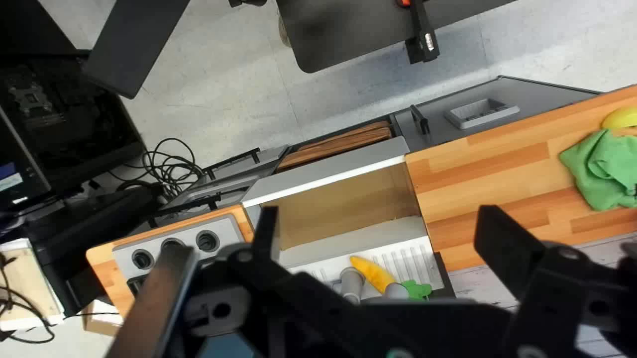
How far is pixel (194, 116) from me, looking through this camera?
[A] 35.7 in [B] 52.3 in
-> B
distance from camera to pixel (247, 73)?
[A] 202.8 in [B] 49.1 in [C] 99.8 in
-> B
The towel at (607, 169) and pixel (161, 275): which is further from the camera?
[A] the towel at (607, 169) [B] pixel (161, 275)
-> A
Need depth of pixel (580, 237) from the camera.
[A] 41.5 in [B] 25.8 in [C] 16.0 in [D] 10.0 in
-> B
From the camera, how far is pixel (28, 290)?
[A] 305.2 in [B] 73.1 in [C] 149.4 in [D] 35.8 in
-> D
Find the distance between pixel (447, 215) and the camera.
[A] 42.0 in [B] 26.6 in
-> B
Measure the straight-line distance from the towel at (607, 169) to pixel (580, 237).
[A] 24.4 in [B] 5.9 in [C] 12.0 in [D] 49.7 in
-> B
Tell me the distance from the camera to pixel (421, 319).
[A] 7.4 in [B] 3.5 in
-> B
